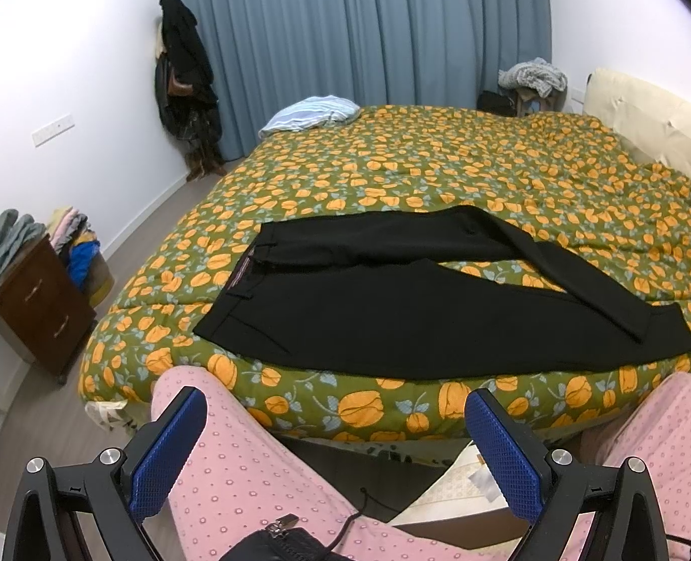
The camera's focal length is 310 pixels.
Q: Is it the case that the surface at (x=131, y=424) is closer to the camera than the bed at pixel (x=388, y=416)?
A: no
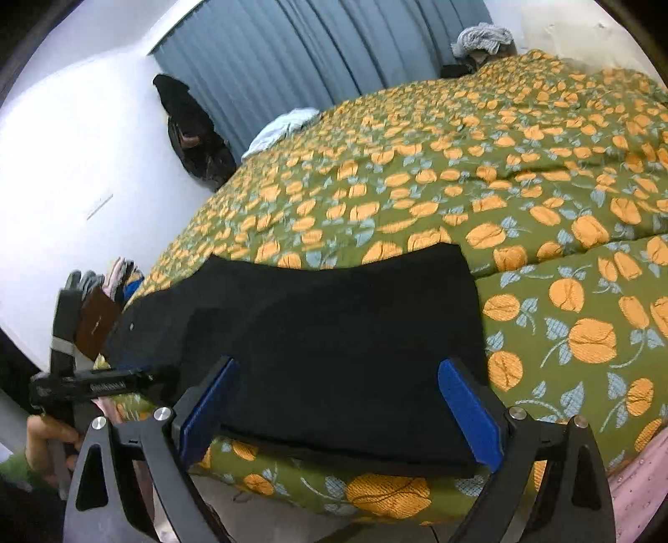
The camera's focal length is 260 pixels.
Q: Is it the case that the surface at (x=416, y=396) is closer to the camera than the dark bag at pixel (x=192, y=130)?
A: yes
